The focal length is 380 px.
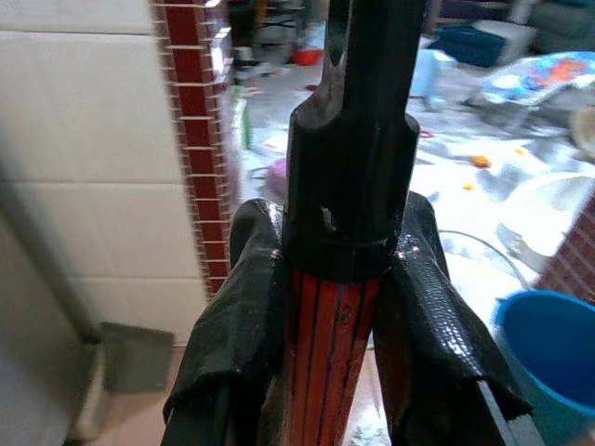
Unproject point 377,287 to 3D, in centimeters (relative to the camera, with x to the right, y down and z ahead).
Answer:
(1.6, 1.4, 7.6)

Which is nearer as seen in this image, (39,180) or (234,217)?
(234,217)

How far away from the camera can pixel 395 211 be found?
0.068m

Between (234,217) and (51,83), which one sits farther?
(51,83)

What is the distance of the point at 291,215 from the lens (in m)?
0.071

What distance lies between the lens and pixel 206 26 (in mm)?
491

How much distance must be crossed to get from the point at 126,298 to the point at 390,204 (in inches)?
34.41

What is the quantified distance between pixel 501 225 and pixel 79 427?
1.280 m

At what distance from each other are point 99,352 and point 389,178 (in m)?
0.956

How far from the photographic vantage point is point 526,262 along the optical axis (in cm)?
116.2

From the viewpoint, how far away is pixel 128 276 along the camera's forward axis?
786mm

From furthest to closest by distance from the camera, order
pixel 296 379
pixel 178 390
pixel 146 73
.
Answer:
pixel 146 73 → pixel 296 379 → pixel 178 390

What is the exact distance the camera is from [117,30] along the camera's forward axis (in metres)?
0.496

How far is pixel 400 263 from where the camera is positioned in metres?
0.072

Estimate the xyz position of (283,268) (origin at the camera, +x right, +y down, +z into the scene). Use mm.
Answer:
(-3, 10, 75)

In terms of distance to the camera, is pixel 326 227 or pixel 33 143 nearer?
pixel 326 227

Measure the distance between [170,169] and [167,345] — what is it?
1.587 feet

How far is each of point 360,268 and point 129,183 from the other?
2.119 feet

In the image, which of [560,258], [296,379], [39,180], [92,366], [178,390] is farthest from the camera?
[560,258]

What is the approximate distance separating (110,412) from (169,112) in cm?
66.8

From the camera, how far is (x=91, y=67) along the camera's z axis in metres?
0.524

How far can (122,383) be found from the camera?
848 millimetres

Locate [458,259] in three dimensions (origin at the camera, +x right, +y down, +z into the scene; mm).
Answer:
(501, 128, 1196)
